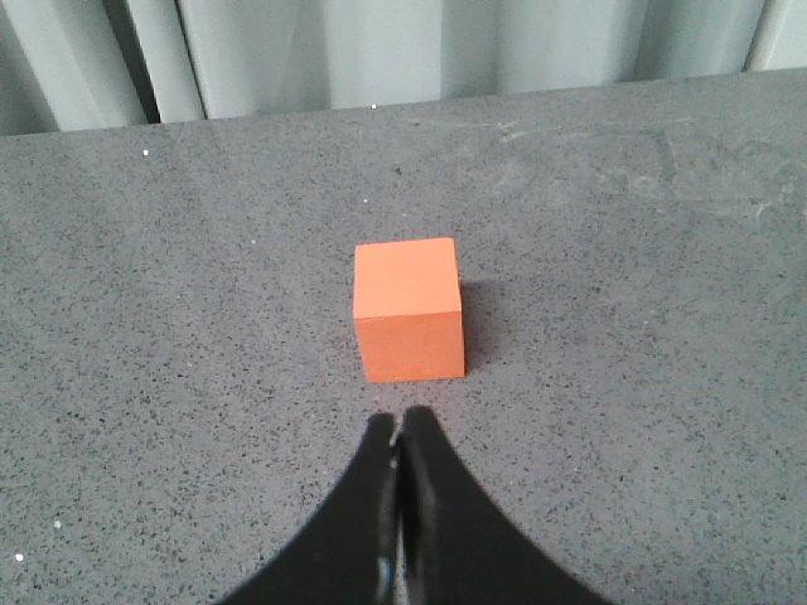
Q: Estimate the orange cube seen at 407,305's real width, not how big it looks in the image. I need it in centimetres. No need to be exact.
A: Close to 6 cm.
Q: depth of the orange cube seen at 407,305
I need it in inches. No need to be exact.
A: It's roughly 13 in from the lens.
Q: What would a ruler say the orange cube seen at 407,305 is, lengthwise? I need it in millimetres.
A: It's about 83 mm long.
